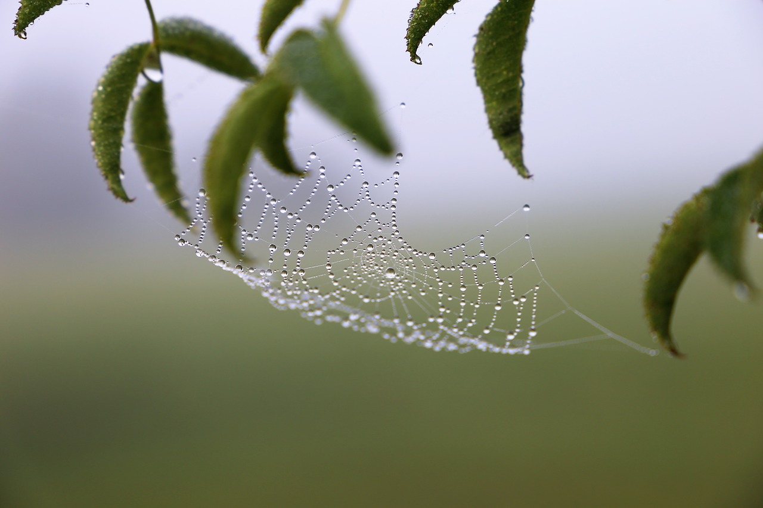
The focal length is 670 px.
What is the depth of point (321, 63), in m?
0.13
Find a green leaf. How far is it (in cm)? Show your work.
Location: (240, 145)
Edges: (216, 230), (274, 76)
Span in the image = sqrt((274 - 216)^2 + (230 - 76)^2) = 165 px
True span ≈ 3.6 cm
Depth = focal length * true span / span in the image = 670 * 3.6 / 165 = 14.6 cm
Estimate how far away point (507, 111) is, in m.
0.20
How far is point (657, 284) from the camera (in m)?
0.16
